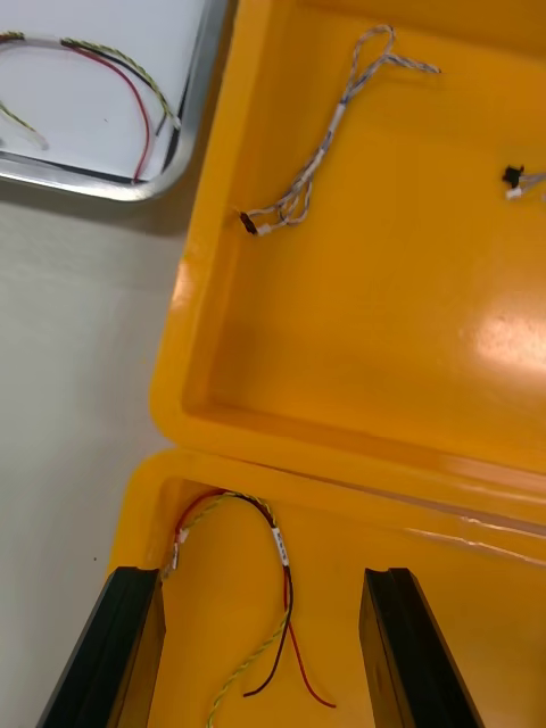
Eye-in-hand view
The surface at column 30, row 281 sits 0.286 m from the camera.
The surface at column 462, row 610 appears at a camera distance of 0.283 m.
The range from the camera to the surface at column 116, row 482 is 0.280 m.
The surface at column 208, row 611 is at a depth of 0.281 m.
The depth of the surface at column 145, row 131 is 0.285 m.
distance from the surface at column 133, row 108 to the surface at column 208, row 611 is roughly 0.324 m
